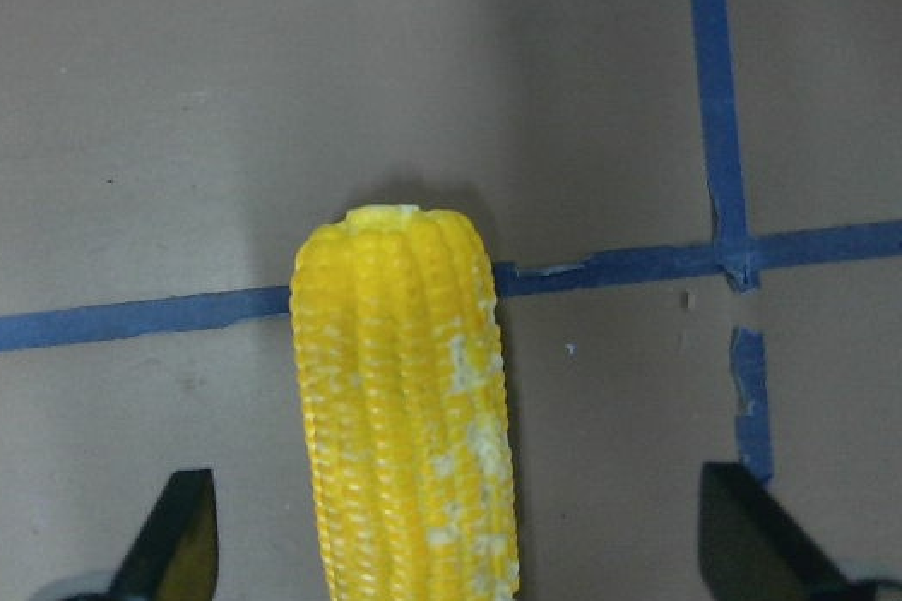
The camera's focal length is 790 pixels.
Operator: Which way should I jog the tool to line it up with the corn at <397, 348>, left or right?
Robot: left
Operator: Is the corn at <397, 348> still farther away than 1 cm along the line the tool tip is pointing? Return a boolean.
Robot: true
